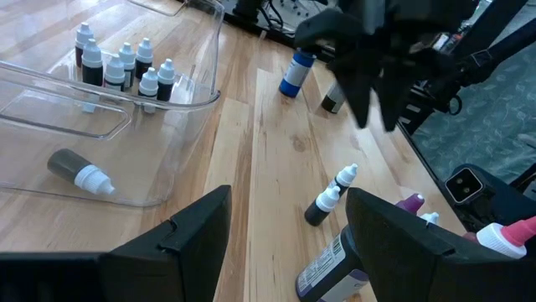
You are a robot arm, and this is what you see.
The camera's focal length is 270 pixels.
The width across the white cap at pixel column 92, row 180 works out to 1.6 cm.
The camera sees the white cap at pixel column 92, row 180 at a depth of 19.1 cm.
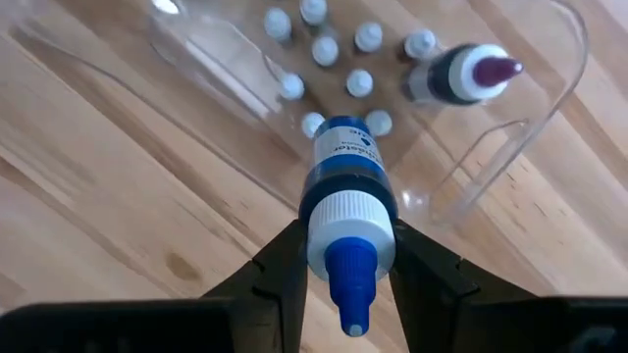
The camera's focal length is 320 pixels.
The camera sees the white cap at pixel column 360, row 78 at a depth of 21.9 cm.
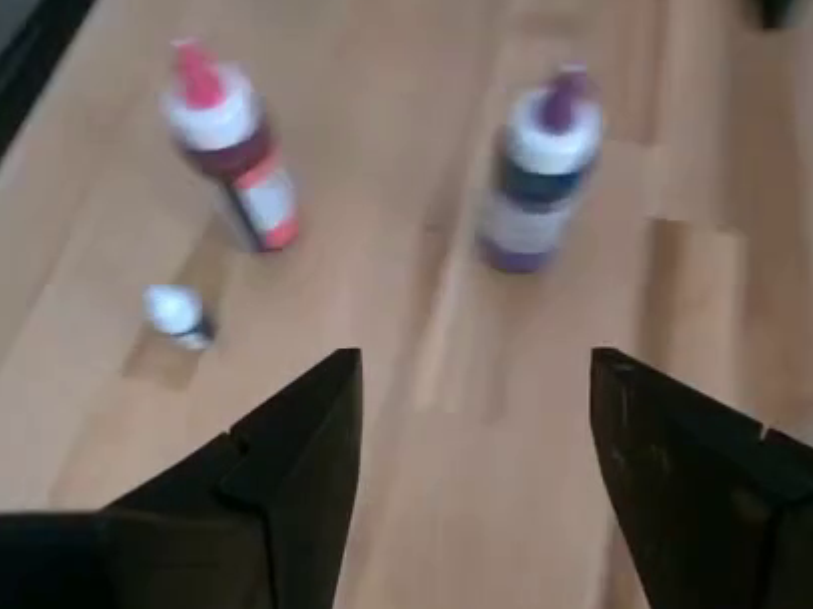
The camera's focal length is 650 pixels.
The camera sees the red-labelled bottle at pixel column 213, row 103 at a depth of 21.6 cm.
